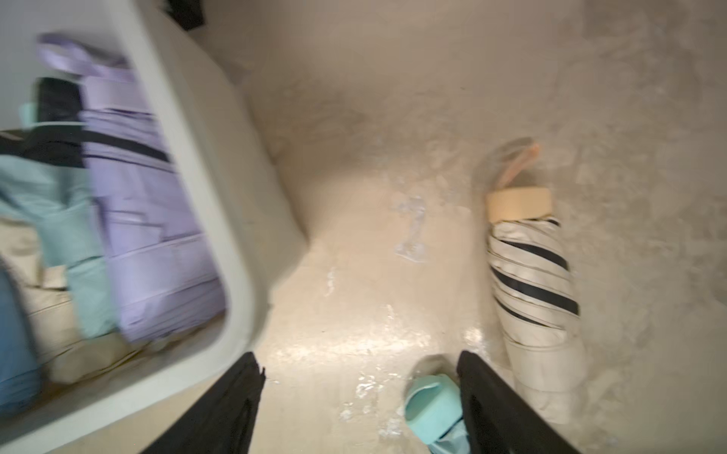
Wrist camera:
Q: I'm checking: the point at (436, 131) further than 47 cm from the camera?
A: No.
Q: How far away does the point at (655, 432) sit from the point where this was shot, in cm? Roughly is fine. Use a full sentence.
A: The point at (655, 432) sits 22 cm from the camera.
Q: Identify the one closer to the camera: the point at (65, 40) or the point at (123, 433). Use a full sentence.
A: Of the two, the point at (65, 40) and the point at (123, 433), the one nearest the camera is the point at (65, 40).
Q: Distance from the point at (436, 131) to the point at (626, 323), in cm? Roughly is fine. Use a full sentence.
A: Measured in 3D, the distance from the point at (626, 323) to the point at (436, 131) is 23 cm.
Q: Give me the range from the camera to the point at (645, 251). (in cm) Roughly is fine. Use a full sentence.
A: The camera sees the point at (645, 251) at a depth of 22 cm.
